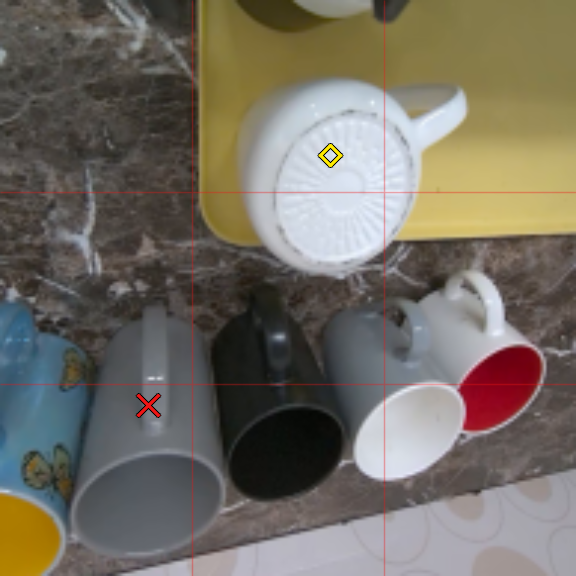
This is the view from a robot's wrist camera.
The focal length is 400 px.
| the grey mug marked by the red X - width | 77 mm |
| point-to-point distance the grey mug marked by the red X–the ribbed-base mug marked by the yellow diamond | 149 mm |
